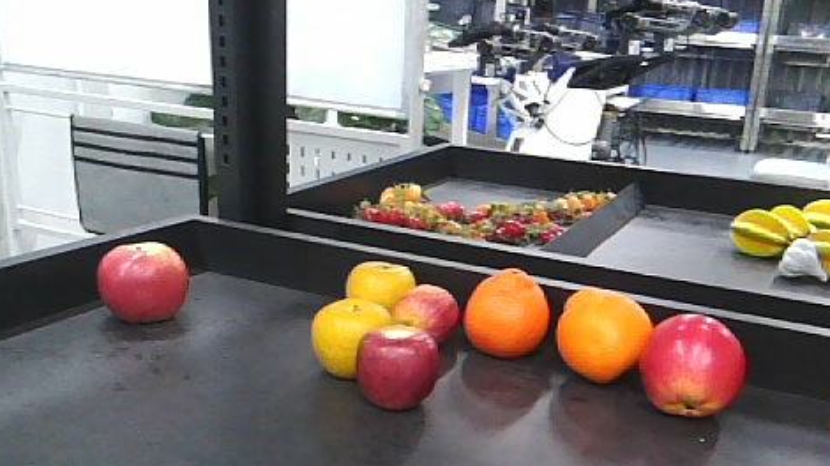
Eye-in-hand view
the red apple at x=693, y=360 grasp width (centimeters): 9.6
